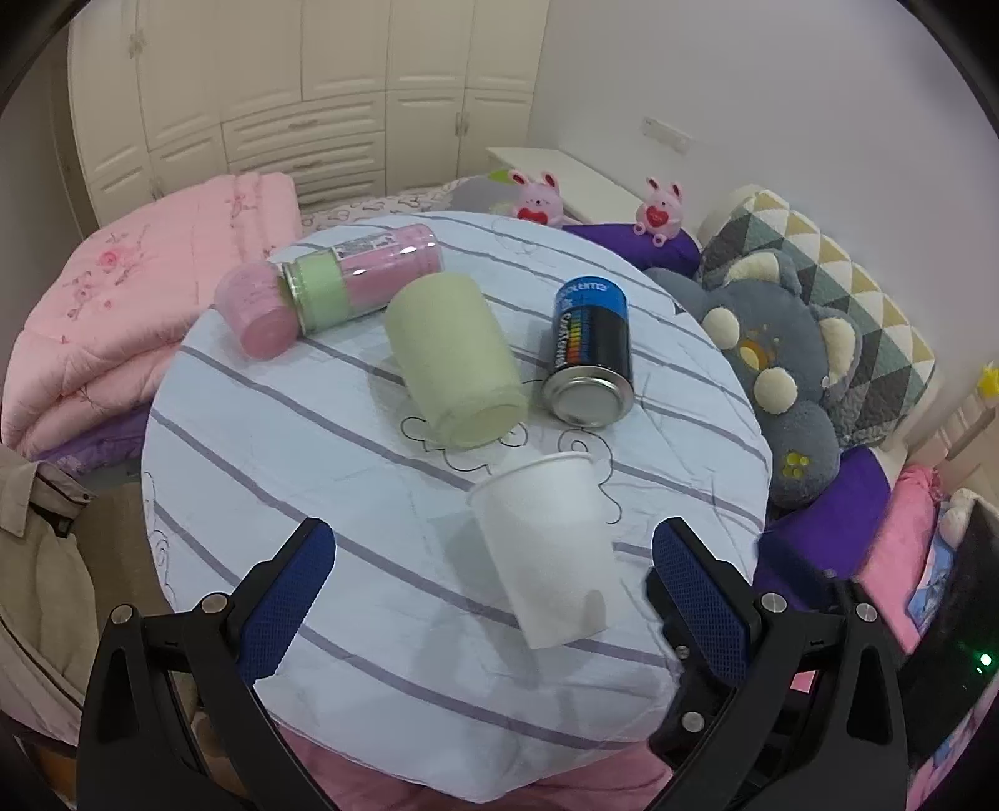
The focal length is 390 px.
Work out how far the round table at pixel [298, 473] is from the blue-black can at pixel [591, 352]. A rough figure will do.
20 cm

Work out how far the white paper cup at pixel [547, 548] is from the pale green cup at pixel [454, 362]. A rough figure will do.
12 cm

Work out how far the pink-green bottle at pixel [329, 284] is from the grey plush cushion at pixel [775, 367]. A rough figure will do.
76 cm

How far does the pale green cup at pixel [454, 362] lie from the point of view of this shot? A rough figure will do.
22 cm

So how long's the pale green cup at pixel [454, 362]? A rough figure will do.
12 cm

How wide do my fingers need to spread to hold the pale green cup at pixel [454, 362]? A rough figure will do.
7 cm

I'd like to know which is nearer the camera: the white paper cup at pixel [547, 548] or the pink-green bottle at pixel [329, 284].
the white paper cup

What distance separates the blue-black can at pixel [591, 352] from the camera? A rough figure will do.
24 cm

